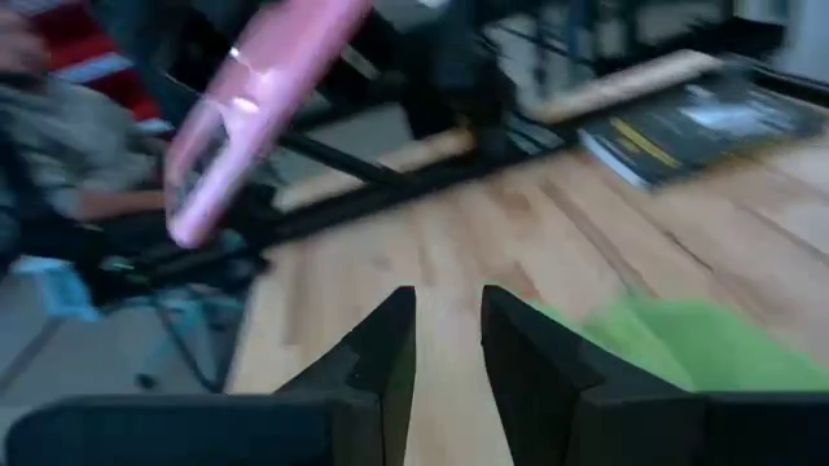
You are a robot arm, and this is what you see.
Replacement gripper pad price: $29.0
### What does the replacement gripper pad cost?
The replacement gripper pad costs $29.0.

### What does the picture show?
A black gripper points over a wooden tabletop with a green cloth-like item and a dark book or magazine, with a pink object and blurry equipment in the background.

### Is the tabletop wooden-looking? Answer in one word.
Yes

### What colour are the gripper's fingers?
Black

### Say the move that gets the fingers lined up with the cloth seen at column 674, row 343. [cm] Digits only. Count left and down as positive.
(-17.7, +12.3)

